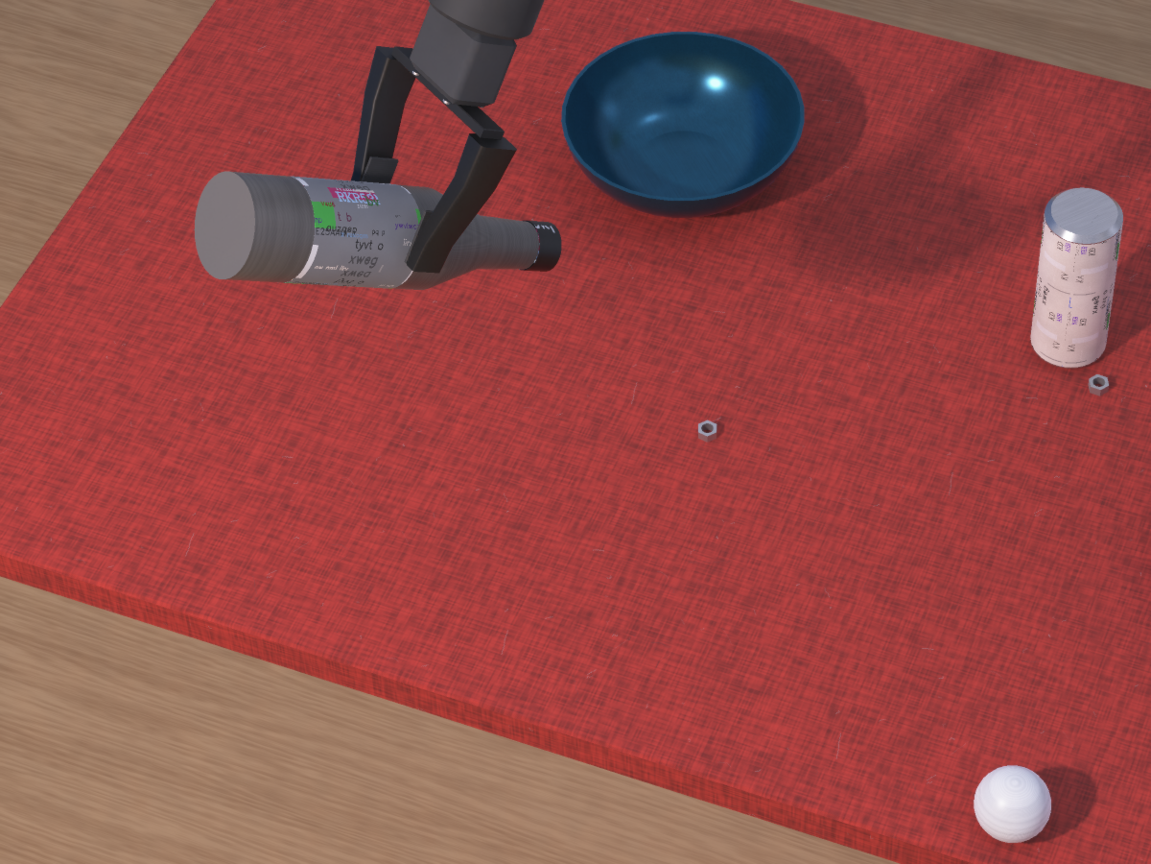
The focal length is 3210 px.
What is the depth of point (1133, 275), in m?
2.319
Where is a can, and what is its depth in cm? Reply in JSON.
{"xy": [1076, 276], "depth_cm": 218.7}
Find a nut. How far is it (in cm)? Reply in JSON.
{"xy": [1096, 389], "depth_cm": 224.1}
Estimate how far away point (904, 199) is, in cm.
237.6
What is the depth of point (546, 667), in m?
2.109
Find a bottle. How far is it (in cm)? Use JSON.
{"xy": [347, 233], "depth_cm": 179.8}
